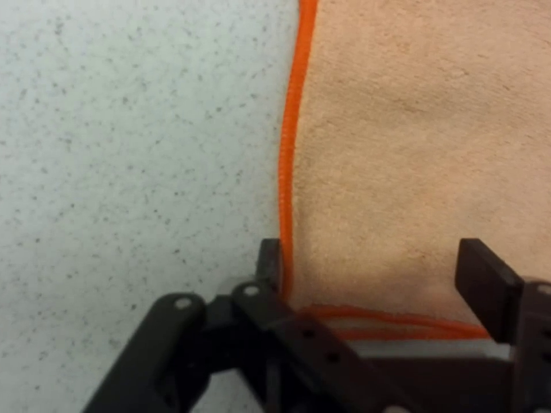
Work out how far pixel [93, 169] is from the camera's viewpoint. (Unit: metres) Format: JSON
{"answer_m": 0.168}
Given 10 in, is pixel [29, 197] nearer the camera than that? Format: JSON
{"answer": true}
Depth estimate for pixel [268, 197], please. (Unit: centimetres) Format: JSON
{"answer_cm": 17.7}
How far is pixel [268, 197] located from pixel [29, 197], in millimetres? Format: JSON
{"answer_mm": 94}
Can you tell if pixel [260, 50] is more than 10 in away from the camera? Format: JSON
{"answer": false}
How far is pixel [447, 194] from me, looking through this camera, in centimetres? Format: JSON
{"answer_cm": 18.5}
